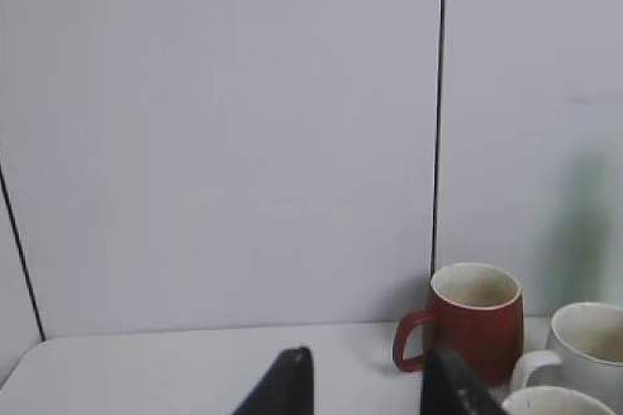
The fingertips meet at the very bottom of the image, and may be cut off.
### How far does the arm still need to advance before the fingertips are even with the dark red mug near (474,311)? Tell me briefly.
Roughly 14.3 inches ahead of the tips.

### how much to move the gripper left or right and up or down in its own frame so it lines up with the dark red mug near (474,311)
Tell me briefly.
Go 3.8 inches to the right and 7.0 inches down.

